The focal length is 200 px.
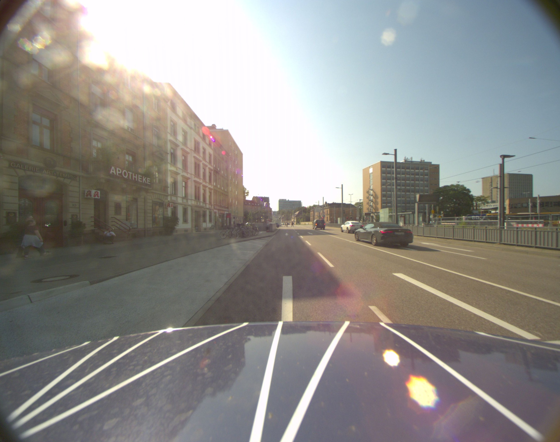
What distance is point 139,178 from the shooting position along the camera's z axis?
1643cm

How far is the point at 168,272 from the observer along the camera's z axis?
255 inches

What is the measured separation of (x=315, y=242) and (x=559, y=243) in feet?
36.6

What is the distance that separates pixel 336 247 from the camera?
38.5ft

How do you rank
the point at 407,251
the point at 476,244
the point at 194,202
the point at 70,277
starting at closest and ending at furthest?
the point at 70,277 → the point at 407,251 → the point at 476,244 → the point at 194,202

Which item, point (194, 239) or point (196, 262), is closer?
point (196, 262)

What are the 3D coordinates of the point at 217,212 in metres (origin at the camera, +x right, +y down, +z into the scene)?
(-12.26, -2.05, 37.82)

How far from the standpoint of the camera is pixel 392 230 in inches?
401

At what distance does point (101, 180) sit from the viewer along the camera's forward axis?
1302 cm

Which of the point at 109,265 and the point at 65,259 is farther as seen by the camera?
the point at 65,259

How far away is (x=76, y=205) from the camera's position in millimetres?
12287

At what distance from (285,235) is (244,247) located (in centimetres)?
1257

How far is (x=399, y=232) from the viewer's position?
9588 millimetres

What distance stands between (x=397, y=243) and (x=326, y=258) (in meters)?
3.81

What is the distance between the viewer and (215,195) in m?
37.6

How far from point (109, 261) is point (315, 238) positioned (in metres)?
14.3

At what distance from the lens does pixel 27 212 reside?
11848 millimetres

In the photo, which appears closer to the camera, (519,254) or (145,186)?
(519,254)

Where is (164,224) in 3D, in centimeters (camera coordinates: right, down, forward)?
(-1301, 14, 2185)

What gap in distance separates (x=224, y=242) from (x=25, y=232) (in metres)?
9.11

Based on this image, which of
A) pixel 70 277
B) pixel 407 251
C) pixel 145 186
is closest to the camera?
pixel 70 277

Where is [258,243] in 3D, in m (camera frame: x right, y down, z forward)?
(-1.76, 1.54, 15.12)

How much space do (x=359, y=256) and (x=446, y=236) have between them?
9455 millimetres
